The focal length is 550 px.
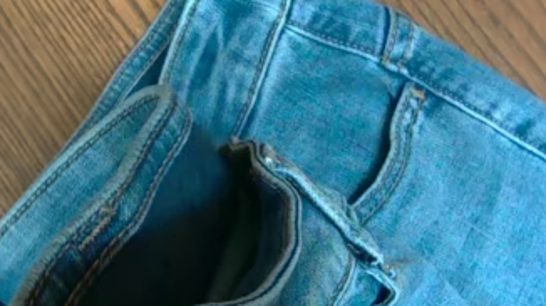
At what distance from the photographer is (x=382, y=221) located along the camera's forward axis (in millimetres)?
226

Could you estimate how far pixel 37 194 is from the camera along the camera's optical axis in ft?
0.68

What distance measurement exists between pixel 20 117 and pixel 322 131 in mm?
123

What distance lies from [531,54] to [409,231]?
0.330 ft

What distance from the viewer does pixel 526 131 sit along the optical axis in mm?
247

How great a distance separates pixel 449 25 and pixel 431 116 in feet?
0.15

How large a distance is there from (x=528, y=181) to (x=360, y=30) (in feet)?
0.31

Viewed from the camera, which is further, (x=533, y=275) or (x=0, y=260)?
(x=533, y=275)

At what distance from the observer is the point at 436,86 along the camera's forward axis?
0.785ft

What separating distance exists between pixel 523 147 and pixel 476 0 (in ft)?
0.22

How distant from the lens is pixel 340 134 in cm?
23.0

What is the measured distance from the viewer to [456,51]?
249 millimetres

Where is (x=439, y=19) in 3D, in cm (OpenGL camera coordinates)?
(7.1, 5.8, -25.3)

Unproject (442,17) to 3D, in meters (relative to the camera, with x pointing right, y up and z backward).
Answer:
(0.073, 0.059, -0.254)

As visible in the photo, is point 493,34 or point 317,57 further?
point 493,34

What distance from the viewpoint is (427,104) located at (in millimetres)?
238

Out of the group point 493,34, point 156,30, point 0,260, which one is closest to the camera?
point 0,260

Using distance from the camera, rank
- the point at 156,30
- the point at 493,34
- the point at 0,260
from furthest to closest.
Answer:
the point at 493,34 → the point at 156,30 → the point at 0,260

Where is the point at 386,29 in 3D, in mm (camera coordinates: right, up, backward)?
(46, 51, -239)

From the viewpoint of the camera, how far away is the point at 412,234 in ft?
0.75

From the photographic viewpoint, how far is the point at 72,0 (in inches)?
8.64
